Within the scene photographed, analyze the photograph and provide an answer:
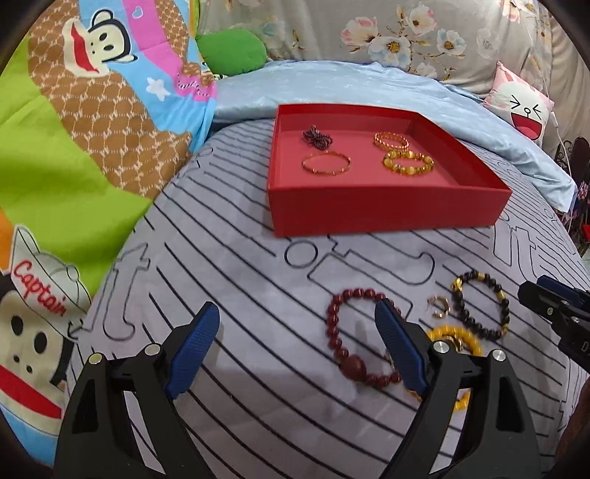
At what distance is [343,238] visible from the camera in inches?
7.14

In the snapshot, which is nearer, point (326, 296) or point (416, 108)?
point (326, 296)

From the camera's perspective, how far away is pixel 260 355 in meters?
0.122

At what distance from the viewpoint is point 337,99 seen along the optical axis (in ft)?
1.221

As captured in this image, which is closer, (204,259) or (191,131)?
(204,259)

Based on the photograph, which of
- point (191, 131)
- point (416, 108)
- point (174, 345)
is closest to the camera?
point (174, 345)

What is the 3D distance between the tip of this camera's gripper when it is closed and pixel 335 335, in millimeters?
34

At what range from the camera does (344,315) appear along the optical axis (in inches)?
5.45

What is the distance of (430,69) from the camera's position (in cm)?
75.6

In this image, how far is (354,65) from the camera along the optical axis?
0.767 metres

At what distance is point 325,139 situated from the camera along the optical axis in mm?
292

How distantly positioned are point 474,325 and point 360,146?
0.268m

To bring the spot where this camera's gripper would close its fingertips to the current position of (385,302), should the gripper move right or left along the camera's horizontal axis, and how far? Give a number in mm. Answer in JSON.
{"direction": "right", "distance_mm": 47}

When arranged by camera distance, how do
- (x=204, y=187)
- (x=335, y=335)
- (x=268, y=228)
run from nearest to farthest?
(x=335, y=335)
(x=268, y=228)
(x=204, y=187)

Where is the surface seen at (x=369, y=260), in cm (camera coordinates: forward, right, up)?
(16.6, 5.7, -1.6)

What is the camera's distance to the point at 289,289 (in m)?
0.153

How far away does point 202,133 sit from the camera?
1.141ft

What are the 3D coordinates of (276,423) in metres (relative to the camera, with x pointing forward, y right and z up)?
(0.094, -0.010, -0.101)

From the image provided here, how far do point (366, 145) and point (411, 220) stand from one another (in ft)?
0.579

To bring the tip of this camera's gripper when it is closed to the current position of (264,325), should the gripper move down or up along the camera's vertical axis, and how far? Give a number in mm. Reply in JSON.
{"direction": "down", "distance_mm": 20}

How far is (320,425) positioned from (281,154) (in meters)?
0.285

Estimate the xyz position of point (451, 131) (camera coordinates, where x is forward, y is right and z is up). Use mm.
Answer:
(338, 314, 217)

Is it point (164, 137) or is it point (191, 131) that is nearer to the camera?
point (164, 137)

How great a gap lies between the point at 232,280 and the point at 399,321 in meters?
0.115

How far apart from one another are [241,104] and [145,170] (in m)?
0.220

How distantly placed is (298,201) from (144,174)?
0.244 meters

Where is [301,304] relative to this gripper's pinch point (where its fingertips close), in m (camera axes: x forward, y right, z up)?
(0.014, 0.004, -0.008)
